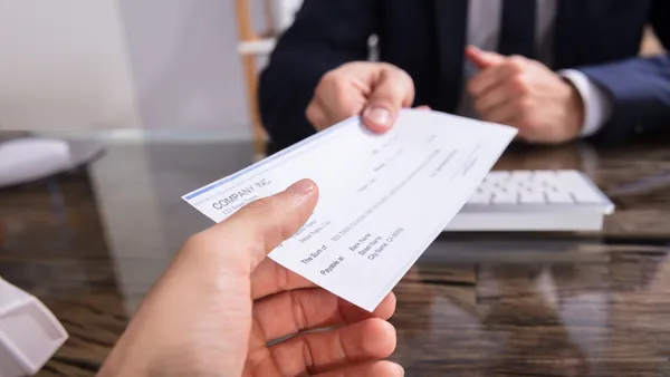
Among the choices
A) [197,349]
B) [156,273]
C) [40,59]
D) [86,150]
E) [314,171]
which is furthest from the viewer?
[40,59]

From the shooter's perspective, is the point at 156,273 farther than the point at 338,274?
Yes

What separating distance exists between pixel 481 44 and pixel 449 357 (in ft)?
2.27

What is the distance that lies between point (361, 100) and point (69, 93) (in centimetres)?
104

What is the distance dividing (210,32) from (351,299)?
5.02 ft

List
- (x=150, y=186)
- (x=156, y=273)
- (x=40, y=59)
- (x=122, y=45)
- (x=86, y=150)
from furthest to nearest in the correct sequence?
(x=122, y=45) > (x=40, y=59) > (x=86, y=150) > (x=150, y=186) > (x=156, y=273)

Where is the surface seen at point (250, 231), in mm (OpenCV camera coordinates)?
(-44, 23, 270)

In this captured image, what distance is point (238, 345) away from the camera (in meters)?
0.28

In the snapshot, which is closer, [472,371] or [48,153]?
[472,371]

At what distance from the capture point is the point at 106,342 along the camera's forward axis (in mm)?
360

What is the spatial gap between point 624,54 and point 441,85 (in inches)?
12.8

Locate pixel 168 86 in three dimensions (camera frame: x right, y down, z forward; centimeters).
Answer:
(-54, -33, 168)

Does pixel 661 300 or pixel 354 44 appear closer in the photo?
pixel 661 300

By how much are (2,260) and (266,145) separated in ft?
1.36

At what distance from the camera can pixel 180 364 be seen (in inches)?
10.2

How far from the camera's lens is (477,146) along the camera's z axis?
441 millimetres

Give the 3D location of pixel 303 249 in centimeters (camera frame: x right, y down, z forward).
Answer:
(-2, 3, 29)

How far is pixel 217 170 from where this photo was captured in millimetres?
726

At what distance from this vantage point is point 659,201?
1.73ft

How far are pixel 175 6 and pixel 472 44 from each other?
106 cm

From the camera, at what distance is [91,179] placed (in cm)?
75

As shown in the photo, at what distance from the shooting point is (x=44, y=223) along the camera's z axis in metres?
0.59

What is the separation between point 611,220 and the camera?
1.60 ft
